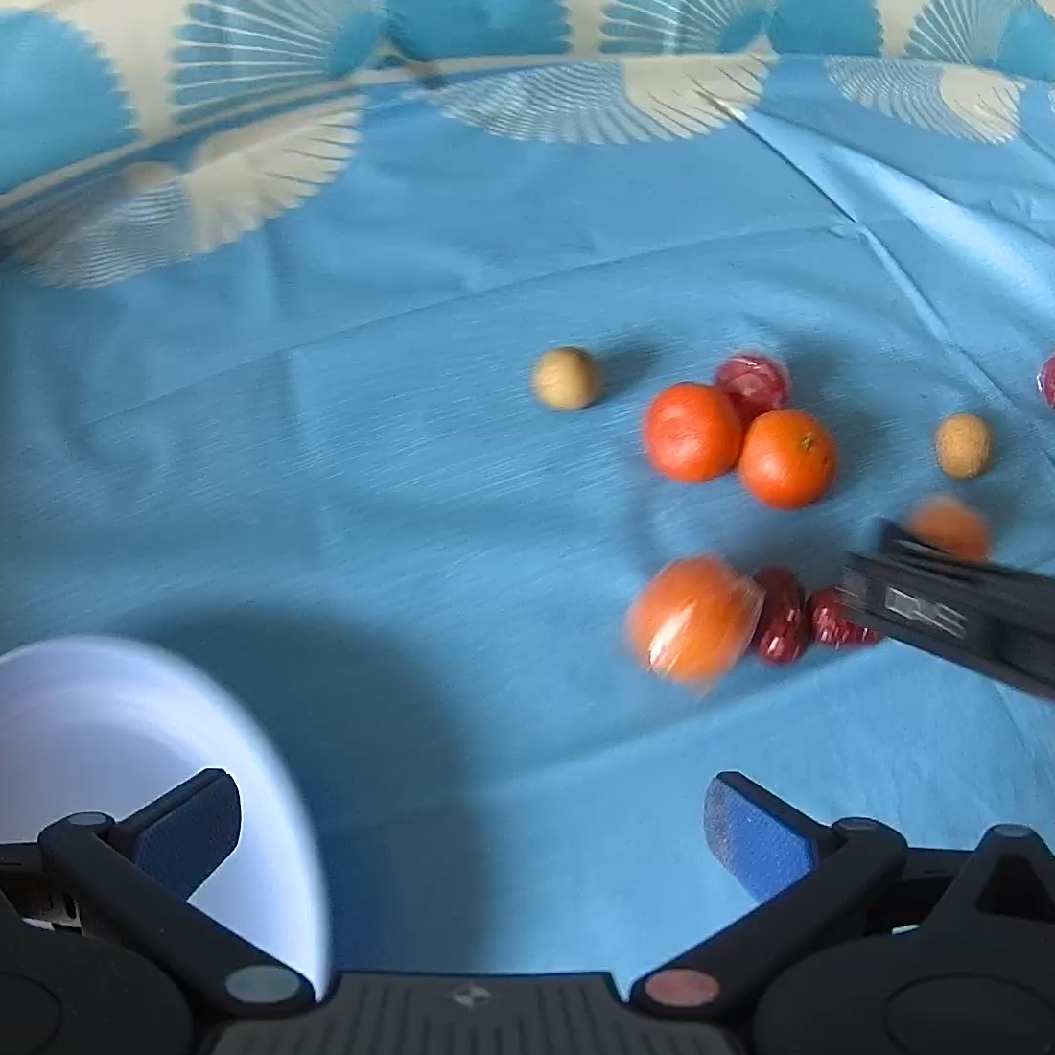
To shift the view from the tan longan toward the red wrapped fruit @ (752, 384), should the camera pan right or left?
right

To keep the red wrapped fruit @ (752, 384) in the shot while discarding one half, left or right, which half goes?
left

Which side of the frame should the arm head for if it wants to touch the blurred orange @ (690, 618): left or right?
right

